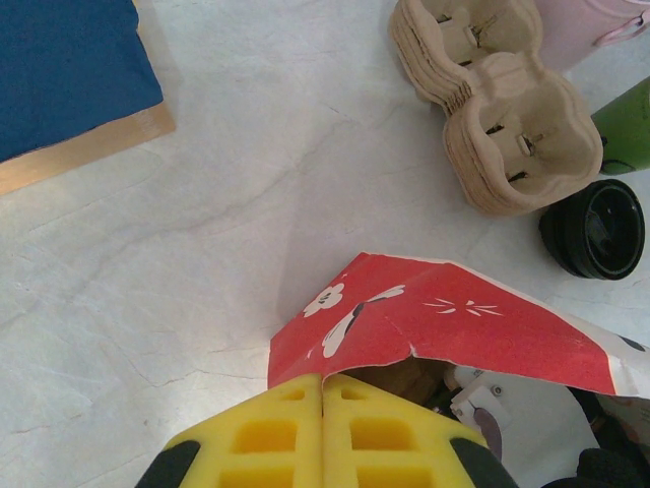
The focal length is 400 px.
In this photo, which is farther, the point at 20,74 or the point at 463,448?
the point at 20,74

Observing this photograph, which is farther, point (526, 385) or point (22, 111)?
point (22, 111)

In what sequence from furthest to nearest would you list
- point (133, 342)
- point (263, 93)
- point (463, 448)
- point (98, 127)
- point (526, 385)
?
1. point (263, 93)
2. point (133, 342)
3. point (98, 127)
4. point (526, 385)
5. point (463, 448)

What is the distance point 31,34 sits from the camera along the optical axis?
0.301m

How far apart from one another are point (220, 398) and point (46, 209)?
209 millimetres

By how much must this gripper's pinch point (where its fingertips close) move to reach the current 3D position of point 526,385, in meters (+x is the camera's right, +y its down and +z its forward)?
(0.099, 0.032, 0.097)

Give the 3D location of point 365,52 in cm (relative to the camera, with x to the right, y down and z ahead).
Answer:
(4.4, -18.6, 38.4)

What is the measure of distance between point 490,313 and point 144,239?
29.9cm

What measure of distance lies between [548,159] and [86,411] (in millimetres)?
433

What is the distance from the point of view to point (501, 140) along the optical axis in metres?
0.349

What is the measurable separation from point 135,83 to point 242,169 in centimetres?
10.4

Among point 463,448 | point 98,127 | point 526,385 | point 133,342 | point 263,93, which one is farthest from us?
point 263,93

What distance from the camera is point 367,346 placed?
9.3cm

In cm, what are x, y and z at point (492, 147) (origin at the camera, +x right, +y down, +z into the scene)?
(13.2, -7.4, 30.2)

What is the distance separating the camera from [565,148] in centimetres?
33.0

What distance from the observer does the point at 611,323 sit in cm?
39.0

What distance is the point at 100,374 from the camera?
31.3cm

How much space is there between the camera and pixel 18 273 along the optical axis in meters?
0.312

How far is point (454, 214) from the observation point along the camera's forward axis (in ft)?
1.239

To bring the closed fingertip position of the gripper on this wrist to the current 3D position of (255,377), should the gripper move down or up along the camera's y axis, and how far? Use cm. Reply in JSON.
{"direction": "down", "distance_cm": 7.5}

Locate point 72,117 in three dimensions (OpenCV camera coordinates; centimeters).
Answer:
(-17.9, -9.3, 28.6)

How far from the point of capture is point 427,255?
1.209 feet

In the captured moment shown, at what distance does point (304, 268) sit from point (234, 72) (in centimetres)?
18.9

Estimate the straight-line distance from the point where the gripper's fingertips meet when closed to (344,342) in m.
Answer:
0.017

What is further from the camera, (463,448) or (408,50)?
(408,50)

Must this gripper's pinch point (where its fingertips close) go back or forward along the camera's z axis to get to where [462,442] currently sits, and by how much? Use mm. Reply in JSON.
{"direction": "back", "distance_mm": 31}

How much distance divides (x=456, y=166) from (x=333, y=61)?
15.5cm
